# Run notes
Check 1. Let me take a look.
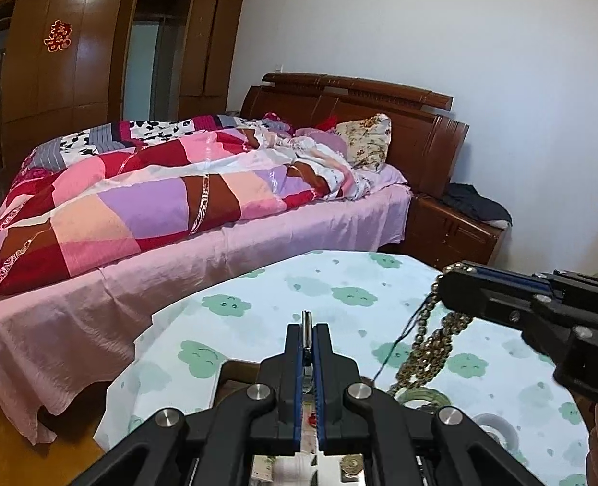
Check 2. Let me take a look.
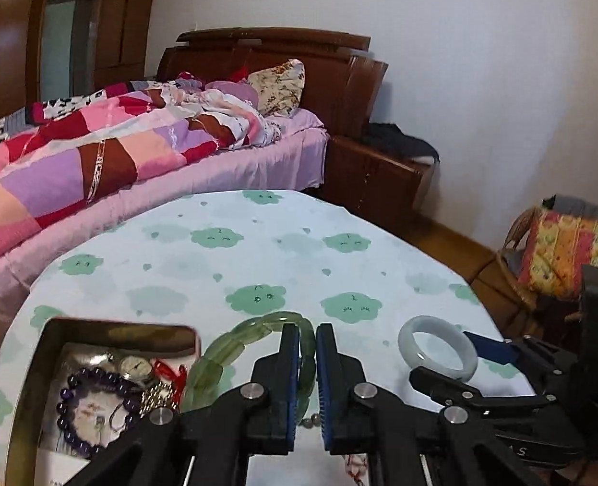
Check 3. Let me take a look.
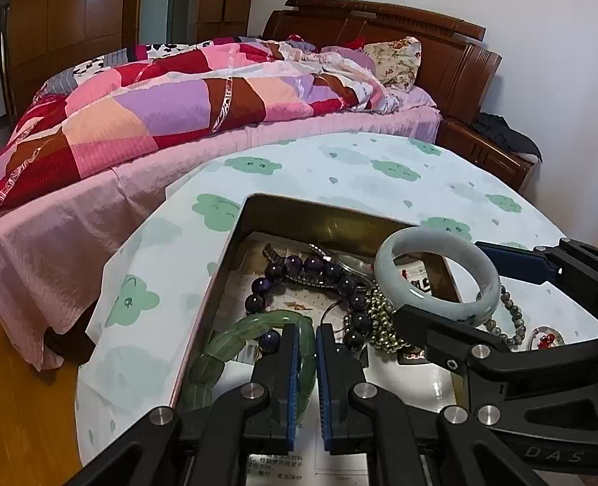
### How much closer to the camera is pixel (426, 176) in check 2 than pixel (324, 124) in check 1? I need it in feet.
1.4

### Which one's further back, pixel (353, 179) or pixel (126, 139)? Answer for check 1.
pixel (126, 139)

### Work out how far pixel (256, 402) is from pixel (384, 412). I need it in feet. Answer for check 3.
0.1

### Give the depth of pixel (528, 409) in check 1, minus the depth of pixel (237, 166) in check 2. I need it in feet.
-2.6

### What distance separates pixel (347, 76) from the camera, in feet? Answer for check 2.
4.7

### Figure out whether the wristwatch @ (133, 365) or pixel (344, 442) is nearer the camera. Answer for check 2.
pixel (344, 442)

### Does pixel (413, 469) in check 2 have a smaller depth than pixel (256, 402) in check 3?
Yes

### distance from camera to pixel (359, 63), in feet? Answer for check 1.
6.2

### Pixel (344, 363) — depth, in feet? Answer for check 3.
0.3

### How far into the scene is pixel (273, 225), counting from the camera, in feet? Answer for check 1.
3.2

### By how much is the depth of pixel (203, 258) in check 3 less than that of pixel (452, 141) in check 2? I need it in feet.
4.1

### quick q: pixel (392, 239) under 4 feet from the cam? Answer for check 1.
No

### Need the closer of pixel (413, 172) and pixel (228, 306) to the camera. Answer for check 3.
pixel (228, 306)

